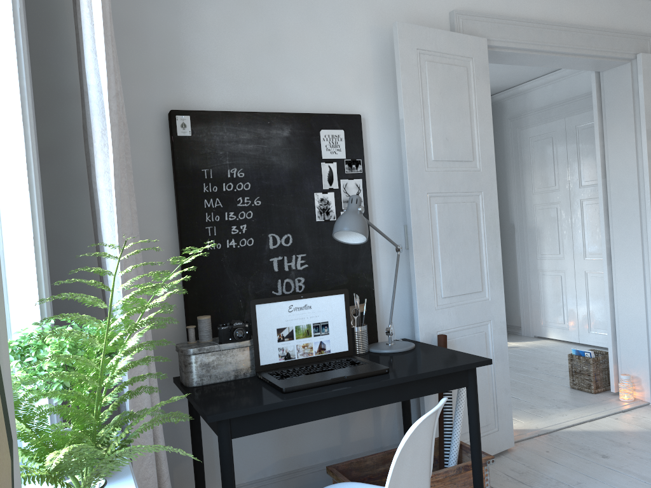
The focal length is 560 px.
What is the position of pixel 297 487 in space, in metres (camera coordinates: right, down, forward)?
(-0.14, 1.13, 2.74)

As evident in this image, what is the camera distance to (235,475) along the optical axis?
2.63 meters

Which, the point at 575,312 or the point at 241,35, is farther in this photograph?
the point at 575,312

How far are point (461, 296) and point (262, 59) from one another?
159 cm

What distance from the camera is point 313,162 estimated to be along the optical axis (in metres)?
2.74

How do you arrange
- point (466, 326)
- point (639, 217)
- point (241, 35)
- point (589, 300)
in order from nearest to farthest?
point (241, 35)
point (466, 326)
point (639, 217)
point (589, 300)

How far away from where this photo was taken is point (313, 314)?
7.81 ft

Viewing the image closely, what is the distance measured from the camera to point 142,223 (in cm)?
247

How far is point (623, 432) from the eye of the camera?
338 centimetres

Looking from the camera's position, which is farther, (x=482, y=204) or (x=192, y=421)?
(x=482, y=204)

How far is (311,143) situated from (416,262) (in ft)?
2.58

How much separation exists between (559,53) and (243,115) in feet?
6.97

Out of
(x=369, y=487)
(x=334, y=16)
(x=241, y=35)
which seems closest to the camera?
(x=369, y=487)

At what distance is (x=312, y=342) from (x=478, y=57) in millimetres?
1874

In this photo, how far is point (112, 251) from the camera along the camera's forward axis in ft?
5.64

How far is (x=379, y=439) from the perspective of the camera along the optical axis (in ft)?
9.69

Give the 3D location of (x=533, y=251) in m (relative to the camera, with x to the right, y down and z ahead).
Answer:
(2.31, -0.03, 6.26)

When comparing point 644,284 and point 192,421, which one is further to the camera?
point 644,284

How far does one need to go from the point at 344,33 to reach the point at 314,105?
1.37ft

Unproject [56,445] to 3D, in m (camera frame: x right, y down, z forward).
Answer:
(-0.33, 0.24, 0.70)

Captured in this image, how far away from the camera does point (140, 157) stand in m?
2.46

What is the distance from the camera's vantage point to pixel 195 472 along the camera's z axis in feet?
7.70

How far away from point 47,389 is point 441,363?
148 centimetres
